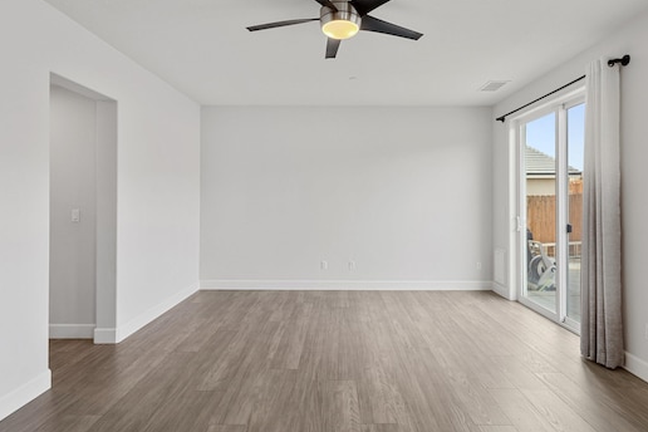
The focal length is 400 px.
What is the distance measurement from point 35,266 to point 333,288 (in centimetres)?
394

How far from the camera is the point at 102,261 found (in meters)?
3.86

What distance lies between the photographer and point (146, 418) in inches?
99.5

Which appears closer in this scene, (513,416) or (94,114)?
(513,416)

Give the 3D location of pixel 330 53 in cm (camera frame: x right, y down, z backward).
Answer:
(6, -129, -310)

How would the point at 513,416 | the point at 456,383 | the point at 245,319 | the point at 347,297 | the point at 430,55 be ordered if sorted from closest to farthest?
the point at 513,416
the point at 456,383
the point at 430,55
the point at 245,319
the point at 347,297

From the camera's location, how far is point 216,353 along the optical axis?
3.57 meters

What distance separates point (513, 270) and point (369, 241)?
6.64 feet

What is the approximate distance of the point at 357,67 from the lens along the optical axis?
416 cm

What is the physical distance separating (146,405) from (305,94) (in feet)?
13.1

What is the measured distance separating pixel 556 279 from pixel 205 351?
368 centimetres

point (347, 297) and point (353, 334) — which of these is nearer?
point (353, 334)

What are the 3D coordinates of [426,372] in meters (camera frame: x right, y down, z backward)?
(0.80, 1.21, -3.11)

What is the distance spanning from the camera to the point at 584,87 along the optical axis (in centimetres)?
356

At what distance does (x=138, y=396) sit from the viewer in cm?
282

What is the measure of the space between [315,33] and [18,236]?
8.59ft

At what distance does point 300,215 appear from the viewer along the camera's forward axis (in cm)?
607

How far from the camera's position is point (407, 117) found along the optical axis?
594 centimetres

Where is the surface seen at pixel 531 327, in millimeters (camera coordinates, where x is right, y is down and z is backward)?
(2227, 1183, -4222)

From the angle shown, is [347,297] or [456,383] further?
[347,297]

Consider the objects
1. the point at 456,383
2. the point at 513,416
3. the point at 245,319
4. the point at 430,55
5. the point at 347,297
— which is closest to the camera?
the point at 513,416

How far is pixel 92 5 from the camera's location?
2.88 metres

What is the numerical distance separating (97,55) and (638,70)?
441 cm
